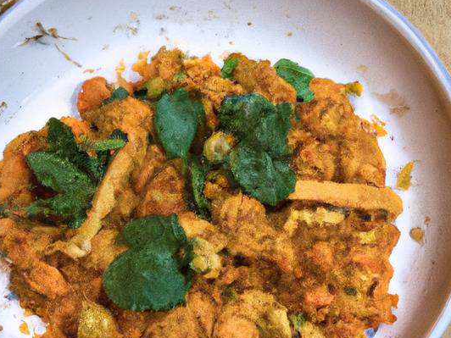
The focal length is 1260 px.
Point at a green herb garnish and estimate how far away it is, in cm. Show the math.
Position in the image: (259, 146)
Opposite edges: (246, 93), (274, 203)
Span in pixels = sqrt((274 - 246)^2 + (203 - 93)^2) = 114 px
True span ≈ 5.0 cm
Depth = focal length * true span / span in pixels = 1260 * 5.0 / 114 = 55.3 cm
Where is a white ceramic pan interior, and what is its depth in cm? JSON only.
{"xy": [214, 26], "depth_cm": 62.1}
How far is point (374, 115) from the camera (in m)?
0.609
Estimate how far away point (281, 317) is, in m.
0.541
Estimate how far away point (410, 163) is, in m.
0.599
